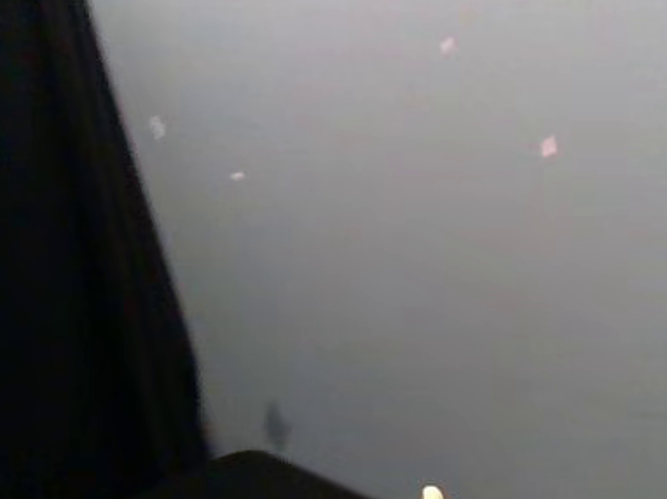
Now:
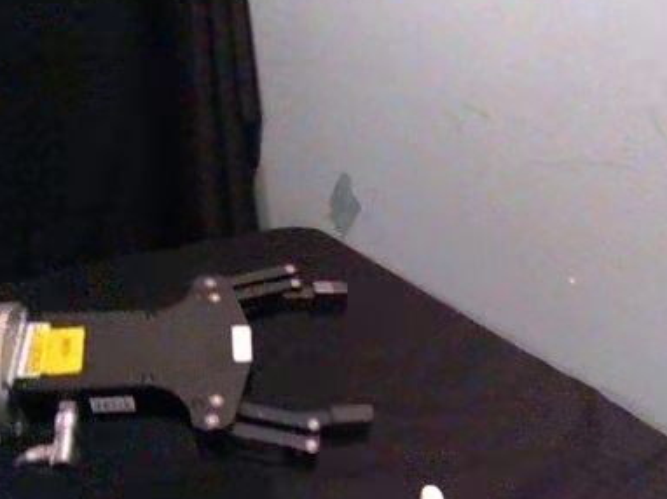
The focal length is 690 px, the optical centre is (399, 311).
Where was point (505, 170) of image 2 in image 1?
[390, 388]
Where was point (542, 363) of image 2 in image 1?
out of view
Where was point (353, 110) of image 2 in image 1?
[269, 351]
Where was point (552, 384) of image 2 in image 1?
out of view
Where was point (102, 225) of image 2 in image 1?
[68, 485]
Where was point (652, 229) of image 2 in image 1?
[499, 421]
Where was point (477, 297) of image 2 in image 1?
[395, 490]
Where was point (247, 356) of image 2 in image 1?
out of view
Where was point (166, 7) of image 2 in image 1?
[102, 291]
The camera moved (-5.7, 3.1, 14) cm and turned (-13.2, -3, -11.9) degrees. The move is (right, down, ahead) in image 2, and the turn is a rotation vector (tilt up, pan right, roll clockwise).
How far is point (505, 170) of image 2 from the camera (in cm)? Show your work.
In image 1: (390, 388)
Lens distortion: small
Corrected for the turn = (390, 388) rotated by (13.2, 3, 11.9) degrees = (427, 230)
Disparity in x = 427 − 505 = -78 px
Pixels from centre = 427 − 399 = 28 px
Depth = (focal length × move right − pixels from centre × move ahead) ÷ disparity = (690 × (-5.7) − 28 × 14) ÷ (-78) = (-3933 − 392) ÷ (-78) = -4325 ÷ (-78) = 55.4 cm
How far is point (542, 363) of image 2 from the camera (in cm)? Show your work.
In image 1: out of view, so can't triangulate
Depth ≈ 54.6 cm
